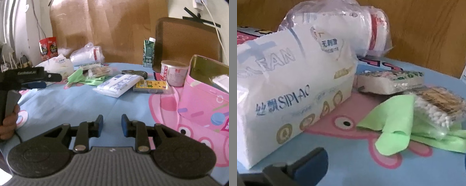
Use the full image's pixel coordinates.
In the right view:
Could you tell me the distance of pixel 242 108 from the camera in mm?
132

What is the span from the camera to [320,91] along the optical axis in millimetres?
194

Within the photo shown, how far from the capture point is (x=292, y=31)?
0.18 m

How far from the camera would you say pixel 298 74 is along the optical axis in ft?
0.56

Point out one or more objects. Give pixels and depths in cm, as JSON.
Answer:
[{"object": "crumpled green cloth", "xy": [394, 128], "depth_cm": 19.7}, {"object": "large white tissue pack", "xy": [272, 93], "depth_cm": 14.9}, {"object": "cotton-swab pack", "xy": [439, 108], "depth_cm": 23.9}]

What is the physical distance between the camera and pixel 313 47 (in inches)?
7.51

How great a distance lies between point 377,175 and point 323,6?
0.29m

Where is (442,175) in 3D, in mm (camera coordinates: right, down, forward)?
(76, 72, 186)

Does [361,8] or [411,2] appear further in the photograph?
[411,2]

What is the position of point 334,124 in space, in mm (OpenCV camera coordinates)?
(-16, 29, 222)

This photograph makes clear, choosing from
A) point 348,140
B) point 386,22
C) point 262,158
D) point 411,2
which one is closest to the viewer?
point 262,158

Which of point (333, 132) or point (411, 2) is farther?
point (411, 2)

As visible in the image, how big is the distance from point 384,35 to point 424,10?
0.452 ft

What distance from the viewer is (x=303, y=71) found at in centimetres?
17.4

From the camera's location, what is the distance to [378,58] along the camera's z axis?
1.380 ft

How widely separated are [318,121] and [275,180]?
0.442ft

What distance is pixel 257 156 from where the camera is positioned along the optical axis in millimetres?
155

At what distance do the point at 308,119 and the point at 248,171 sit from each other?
6.8cm
